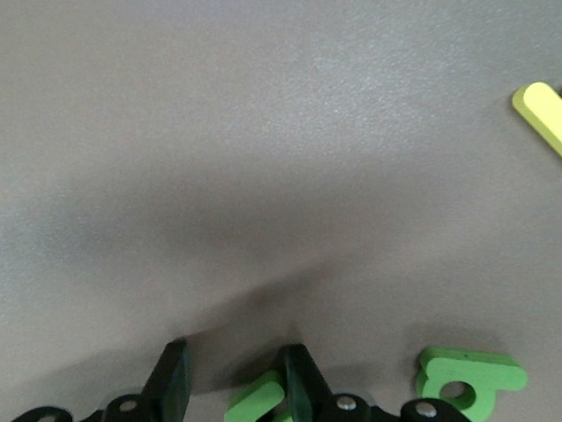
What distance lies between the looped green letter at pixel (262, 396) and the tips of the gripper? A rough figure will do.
2 cm from the fingertips.

